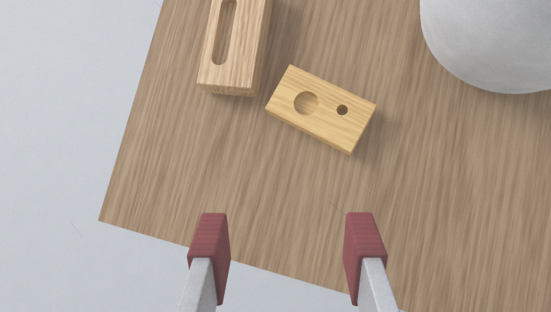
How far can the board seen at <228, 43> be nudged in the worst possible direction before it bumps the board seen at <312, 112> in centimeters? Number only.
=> 1.3
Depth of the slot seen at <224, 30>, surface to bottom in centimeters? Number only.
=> 0.7
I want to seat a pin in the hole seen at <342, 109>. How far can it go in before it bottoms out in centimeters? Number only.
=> 0.9
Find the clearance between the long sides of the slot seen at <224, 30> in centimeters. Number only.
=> 1.2
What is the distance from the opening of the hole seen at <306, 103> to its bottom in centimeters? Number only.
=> 0.6
